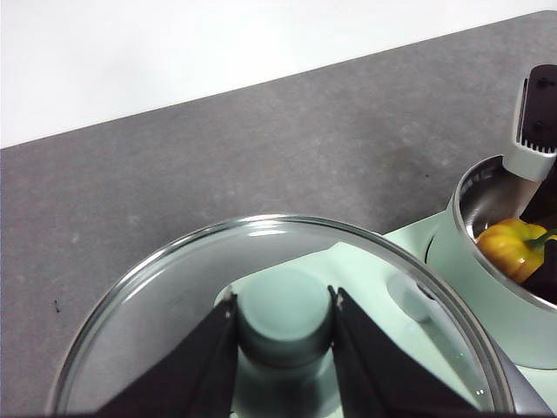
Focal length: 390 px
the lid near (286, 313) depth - 11.0 cm
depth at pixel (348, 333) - 9.4 cm
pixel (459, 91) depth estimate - 64.7 cm
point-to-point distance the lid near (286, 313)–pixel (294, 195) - 38.7 cm
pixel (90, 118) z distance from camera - 56.6 cm
